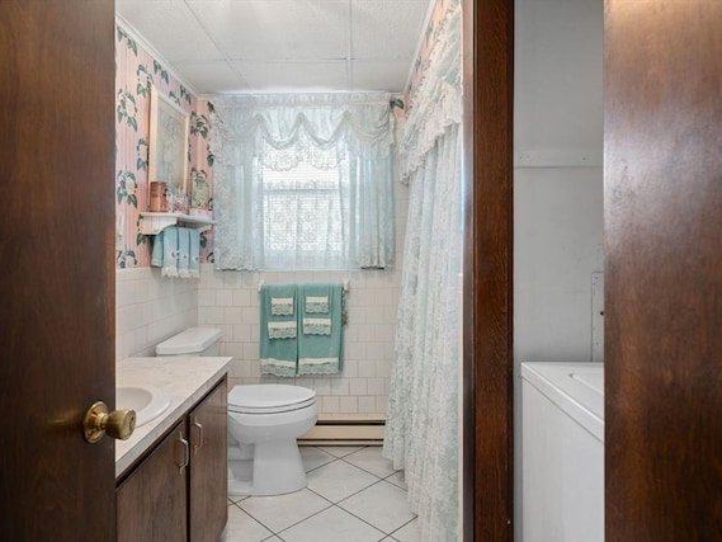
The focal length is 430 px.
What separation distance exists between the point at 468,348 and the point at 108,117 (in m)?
1.02

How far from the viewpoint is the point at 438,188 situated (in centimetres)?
180

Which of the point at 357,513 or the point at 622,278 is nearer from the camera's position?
the point at 622,278

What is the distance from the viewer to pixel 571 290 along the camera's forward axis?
126 cm

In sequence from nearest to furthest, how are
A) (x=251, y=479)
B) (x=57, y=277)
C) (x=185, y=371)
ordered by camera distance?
(x=57, y=277) → (x=185, y=371) → (x=251, y=479)

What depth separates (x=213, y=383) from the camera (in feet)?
5.37

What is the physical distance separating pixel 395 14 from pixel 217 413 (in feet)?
6.26

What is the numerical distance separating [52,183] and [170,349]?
5.77 feet

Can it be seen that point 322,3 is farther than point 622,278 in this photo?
Yes

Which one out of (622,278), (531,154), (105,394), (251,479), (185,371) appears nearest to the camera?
(622,278)

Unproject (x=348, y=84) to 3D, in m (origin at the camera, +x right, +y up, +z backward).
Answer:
(-0.08, 1.20, -2.77)

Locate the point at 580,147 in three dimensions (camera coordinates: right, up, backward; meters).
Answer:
(0.62, 0.35, -1.24)

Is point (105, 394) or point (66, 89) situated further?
point (105, 394)

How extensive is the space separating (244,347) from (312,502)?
3.76 ft

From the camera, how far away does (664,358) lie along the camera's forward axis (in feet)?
1.32

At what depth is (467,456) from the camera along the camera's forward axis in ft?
4.05

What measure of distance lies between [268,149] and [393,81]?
3.07 ft

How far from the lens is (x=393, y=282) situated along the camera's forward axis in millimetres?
2974

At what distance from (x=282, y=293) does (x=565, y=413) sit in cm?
218

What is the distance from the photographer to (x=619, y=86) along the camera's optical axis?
0.47 m

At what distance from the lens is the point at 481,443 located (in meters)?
1.18

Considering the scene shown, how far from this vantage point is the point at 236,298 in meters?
2.96

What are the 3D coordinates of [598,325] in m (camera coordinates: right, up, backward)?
(0.68, -0.16, -1.26)
